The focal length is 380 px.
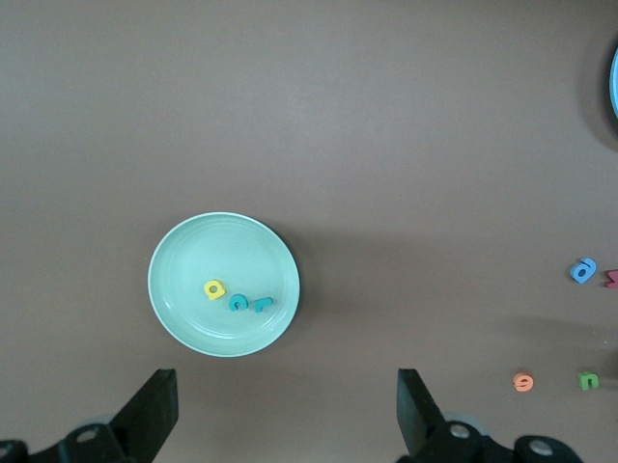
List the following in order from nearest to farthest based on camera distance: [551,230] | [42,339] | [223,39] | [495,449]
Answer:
[495,449]
[223,39]
[551,230]
[42,339]

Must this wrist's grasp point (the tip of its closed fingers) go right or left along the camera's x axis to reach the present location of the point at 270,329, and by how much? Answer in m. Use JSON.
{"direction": "left", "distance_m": 0.046}

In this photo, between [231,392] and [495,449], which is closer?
[495,449]

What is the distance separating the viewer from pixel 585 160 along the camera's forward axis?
48.1 centimetres

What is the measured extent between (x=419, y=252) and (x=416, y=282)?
0.042m

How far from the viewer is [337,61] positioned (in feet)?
1.509

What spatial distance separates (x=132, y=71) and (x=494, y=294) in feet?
1.833

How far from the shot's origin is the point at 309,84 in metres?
0.465

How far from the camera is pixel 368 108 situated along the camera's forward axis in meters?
0.470

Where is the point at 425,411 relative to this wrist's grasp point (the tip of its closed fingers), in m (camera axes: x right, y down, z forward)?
(0.046, -0.007, -0.048)

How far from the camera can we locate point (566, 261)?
0.506m

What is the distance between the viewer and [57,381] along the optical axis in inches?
21.34

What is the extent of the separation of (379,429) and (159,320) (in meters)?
0.360

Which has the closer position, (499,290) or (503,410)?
(499,290)

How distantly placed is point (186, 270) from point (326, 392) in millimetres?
266

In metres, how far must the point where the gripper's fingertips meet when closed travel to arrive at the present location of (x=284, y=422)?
0.446

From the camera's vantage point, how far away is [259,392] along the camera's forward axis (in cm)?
54.5

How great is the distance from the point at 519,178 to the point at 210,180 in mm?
405

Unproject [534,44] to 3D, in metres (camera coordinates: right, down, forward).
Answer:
(0.273, -0.234, 0.455)

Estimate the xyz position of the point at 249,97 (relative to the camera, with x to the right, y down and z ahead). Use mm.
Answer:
(-78, -173, 468)

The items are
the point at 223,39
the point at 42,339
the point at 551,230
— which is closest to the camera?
the point at 223,39

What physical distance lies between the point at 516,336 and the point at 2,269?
0.722 meters

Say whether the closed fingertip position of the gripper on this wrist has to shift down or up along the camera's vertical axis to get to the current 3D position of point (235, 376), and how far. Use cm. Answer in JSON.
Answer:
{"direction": "down", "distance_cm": 14.2}

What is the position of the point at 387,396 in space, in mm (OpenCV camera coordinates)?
(111, 236, 545)

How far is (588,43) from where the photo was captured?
0.455 m

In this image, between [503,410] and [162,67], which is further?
[503,410]

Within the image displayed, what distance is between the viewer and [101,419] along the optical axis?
0.553 m
